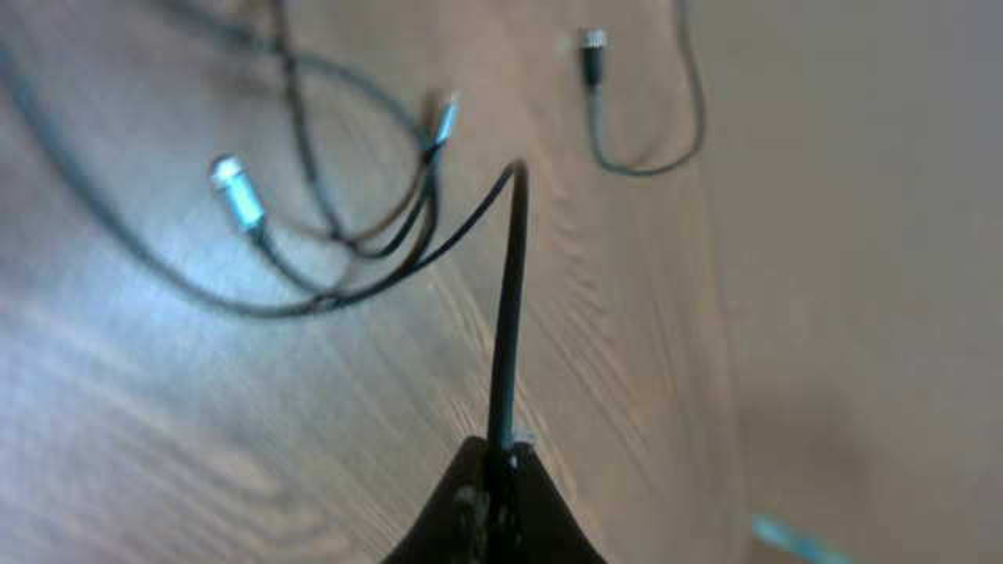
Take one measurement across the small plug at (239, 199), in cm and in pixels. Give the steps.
True span ≈ 3.4 cm
Opposite edges: (219, 159), (255, 230)
Apparent span = √((255 - 219)² + (230 - 159)²) = 80 px
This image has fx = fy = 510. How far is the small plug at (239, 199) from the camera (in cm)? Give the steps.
Distance from the camera = focal length × true span / apparent span = 510 × 3.4 / 80 = 21.7 cm
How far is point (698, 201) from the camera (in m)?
0.617
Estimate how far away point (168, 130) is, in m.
0.205
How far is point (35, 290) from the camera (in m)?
0.183
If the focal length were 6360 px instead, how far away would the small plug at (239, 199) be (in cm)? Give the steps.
Distance from the camera = focal length × true span / apparent span = 6360 × 3.4 / 80 = 270.3 cm
